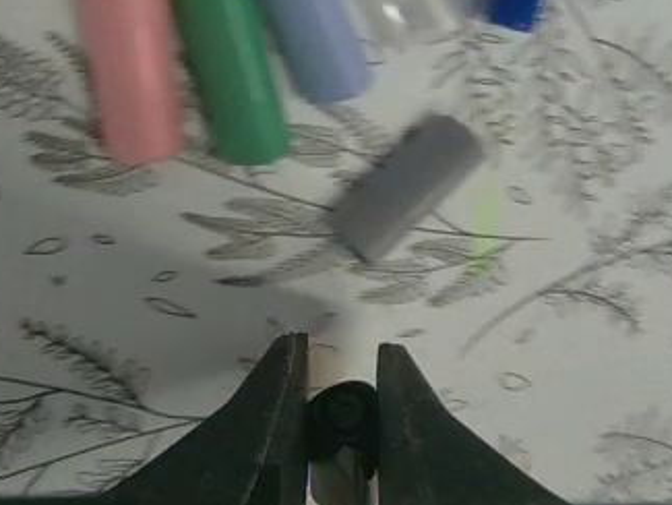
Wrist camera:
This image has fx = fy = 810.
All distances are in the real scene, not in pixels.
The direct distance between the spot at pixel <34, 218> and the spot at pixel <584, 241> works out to 114 mm.
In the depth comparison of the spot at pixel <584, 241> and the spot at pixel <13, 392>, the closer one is the spot at pixel <13, 392>.
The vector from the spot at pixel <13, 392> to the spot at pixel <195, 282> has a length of 35 mm.
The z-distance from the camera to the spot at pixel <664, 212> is 186 mm.
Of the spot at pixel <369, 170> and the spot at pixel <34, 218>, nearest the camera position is the spot at pixel <34, 218>.
